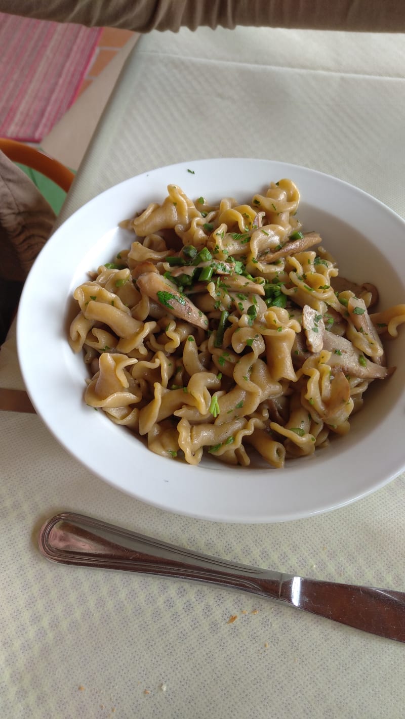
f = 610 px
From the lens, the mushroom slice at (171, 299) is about 34 centimeters away.
